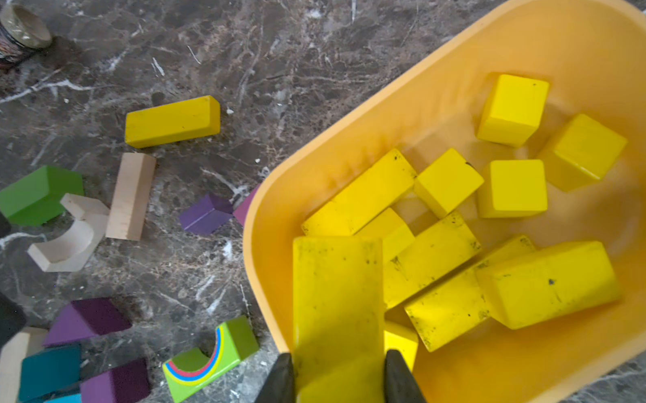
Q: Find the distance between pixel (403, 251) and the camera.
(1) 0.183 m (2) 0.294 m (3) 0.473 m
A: (1)
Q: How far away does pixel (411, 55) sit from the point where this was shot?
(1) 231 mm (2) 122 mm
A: (1)
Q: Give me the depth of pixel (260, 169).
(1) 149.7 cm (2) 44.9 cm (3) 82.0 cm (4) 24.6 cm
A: (4)
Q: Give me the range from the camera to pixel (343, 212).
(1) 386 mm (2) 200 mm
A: (2)
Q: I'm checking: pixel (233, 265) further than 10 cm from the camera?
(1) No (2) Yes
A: (2)
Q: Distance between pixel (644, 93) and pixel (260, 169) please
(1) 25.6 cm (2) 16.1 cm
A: (1)
